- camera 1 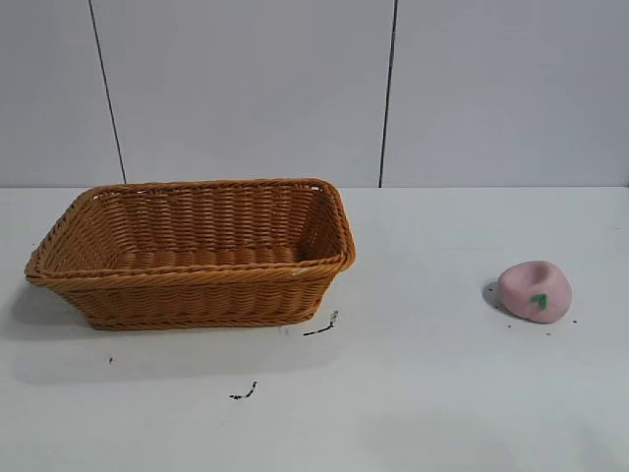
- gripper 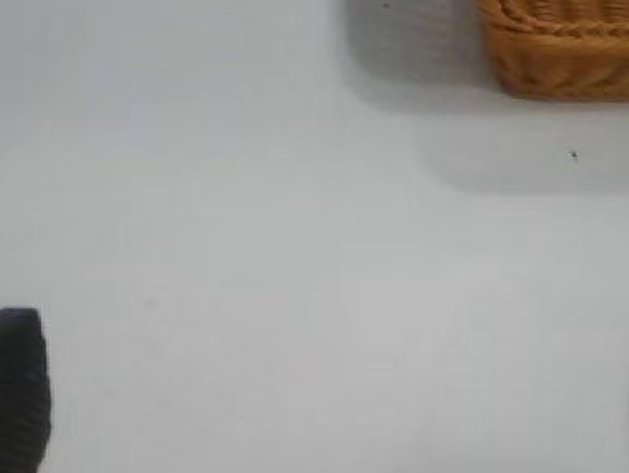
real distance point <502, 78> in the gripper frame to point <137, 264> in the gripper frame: 20.3cm
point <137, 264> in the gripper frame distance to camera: 37.4cm
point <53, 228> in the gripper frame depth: 38.3cm
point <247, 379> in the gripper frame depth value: 34.8cm
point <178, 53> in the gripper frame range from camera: 44.0cm
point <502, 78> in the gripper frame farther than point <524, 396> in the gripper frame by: 7.9cm
